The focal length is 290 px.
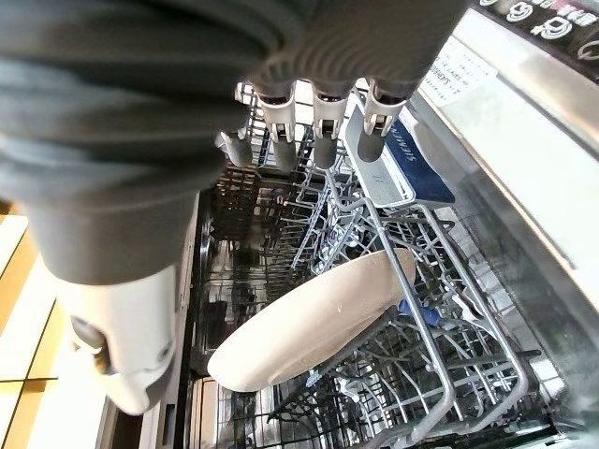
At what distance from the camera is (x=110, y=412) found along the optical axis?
0.221m

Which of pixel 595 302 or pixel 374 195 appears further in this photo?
pixel 374 195

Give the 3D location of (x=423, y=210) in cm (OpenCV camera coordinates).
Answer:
(9.7, -2.0, 20.8)

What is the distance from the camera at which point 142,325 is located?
0.066 metres

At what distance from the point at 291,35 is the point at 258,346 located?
14.0cm

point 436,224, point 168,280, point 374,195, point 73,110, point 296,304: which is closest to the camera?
point 73,110

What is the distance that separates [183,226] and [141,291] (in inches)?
0.62

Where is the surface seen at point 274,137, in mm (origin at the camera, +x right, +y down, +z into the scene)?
(-6, -58, 168)

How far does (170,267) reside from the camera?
0.063 metres

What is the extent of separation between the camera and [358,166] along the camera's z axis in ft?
0.930

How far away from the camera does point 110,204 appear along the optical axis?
0.046 metres

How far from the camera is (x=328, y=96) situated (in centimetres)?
12.4

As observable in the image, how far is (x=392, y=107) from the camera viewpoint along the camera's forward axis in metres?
0.125

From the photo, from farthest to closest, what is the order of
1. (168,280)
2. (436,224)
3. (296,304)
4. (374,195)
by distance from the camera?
(374,195) → (436,224) → (296,304) → (168,280)

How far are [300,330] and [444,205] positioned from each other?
5.80 inches

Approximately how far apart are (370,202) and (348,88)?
0.093 metres

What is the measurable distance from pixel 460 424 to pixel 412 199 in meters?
0.141

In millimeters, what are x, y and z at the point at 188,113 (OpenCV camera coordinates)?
(-16, -21, 50)

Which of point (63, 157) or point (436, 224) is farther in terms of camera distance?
point (436, 224)

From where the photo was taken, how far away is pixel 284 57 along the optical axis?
73mm

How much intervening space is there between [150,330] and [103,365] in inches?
0.54

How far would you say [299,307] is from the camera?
0.493 feet

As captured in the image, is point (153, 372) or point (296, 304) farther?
point (296, 304)
